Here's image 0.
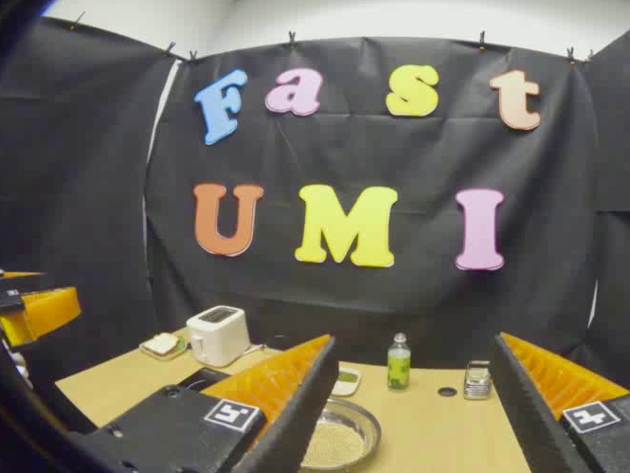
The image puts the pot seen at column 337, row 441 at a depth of 55 centimeters.
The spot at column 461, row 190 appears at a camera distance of 94 centimeters.
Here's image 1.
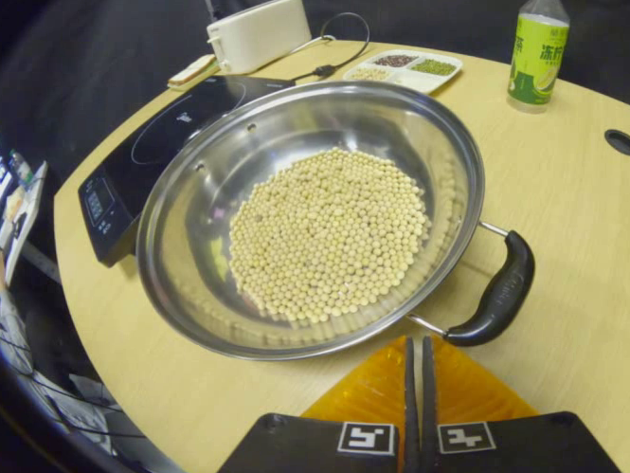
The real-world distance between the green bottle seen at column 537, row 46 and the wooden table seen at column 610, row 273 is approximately 30 centimeters.
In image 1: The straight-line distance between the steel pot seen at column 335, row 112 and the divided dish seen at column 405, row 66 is 25 centimeters.
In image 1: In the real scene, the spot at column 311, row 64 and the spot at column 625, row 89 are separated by 65 centimeters, point to point.
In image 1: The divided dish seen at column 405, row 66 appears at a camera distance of 41 centimeters.
